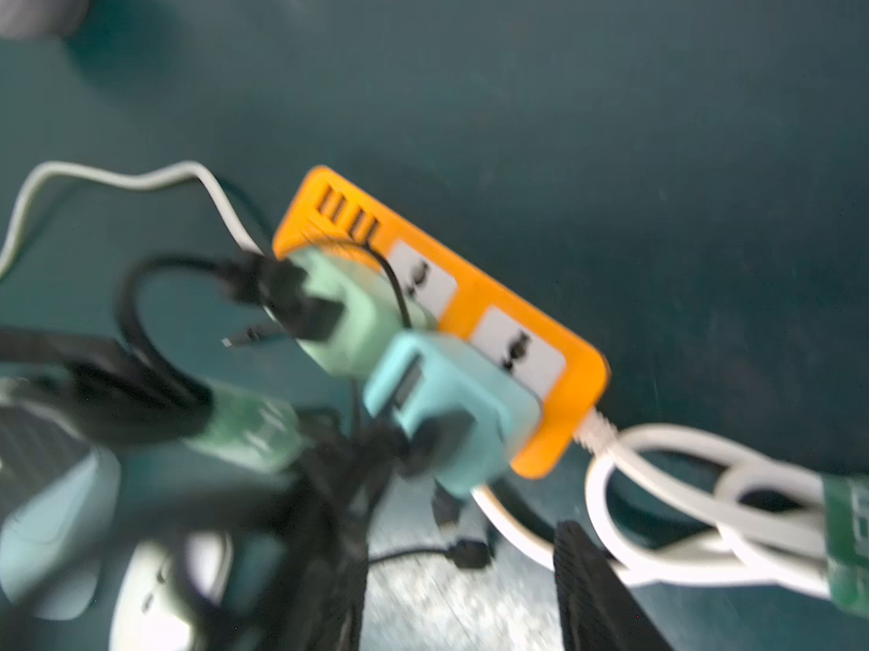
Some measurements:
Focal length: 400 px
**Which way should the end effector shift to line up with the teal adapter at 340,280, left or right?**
left

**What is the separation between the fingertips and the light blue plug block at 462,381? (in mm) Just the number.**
37

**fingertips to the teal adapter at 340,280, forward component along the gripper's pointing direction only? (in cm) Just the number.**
5.5

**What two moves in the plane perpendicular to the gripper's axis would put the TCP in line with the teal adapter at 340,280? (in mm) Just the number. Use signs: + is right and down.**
(-36, -42)

